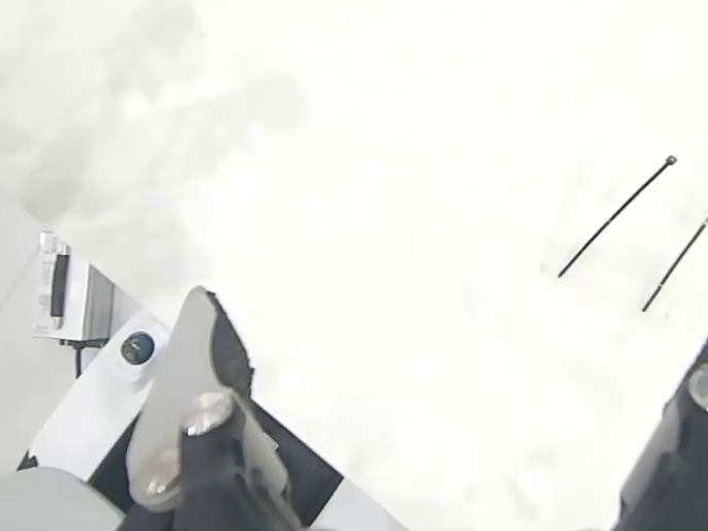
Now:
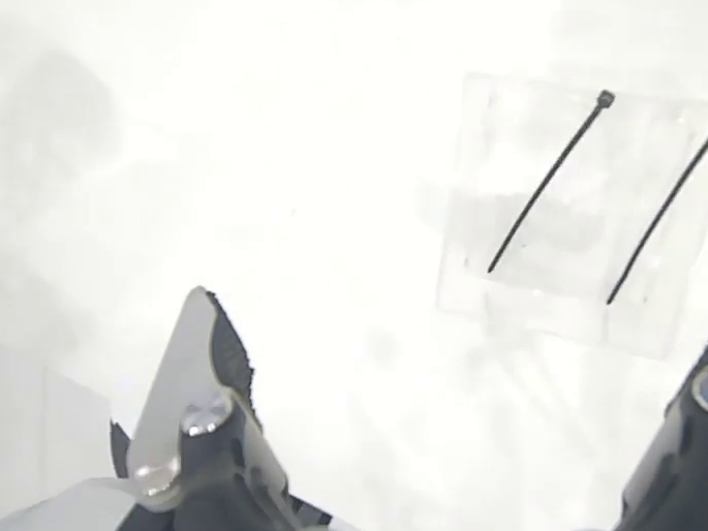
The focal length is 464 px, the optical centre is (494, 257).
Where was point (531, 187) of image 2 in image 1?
[602, 218]
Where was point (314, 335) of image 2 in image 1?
[402, 306]
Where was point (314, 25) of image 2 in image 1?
[480, 92]
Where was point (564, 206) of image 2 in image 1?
[623, 235]
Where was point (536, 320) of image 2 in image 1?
[588, 316]
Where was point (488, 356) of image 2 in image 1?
[544, 342]
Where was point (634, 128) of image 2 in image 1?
[675, 192]
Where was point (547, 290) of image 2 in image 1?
[600, 294]
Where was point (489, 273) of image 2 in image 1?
[559, 275]
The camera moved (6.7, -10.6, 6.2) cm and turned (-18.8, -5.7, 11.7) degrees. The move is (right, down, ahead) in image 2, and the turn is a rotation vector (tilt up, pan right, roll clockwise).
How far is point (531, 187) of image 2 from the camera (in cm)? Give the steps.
Match in image 1: (602, 218)
Lens distortion: small
Without the rotation = (602, 218) rotated by (18.8, 5.7, -11.7) degrees = (637, 21)
Parallax in y = 21 - 187 = -166 px
Pixels from centre = 21 - 257 = -236 px
Depth = (focal length * move down - pixels from centre * move ahead) / parallax = (464 * (-10.6) - (-236) * 6.2) / (-166) = (-4918.4 - (-1463.2)) / (-166) = -3455.2 / (-166) = 20.8 cm
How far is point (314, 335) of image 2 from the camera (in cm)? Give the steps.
Match in image 1: (402, 306)
Lens distortion: small
Without the rotation = (402, 306) rotated by (18.8, 5.7, -11.7) degrees = (445, 166)
Parallax in y = 166 - 335 = -169 px
Pixels from centre = 166 - 257 = -91 px
Depth = (focal length * move down - pixels from centre * move ahead) / parallax = (464 * (-10.6) - (-91) * 6.2) / (-169) = (-4918.4 - (-564.2)) / (-169) = -4354.2 / (-169) = 25.8 cm
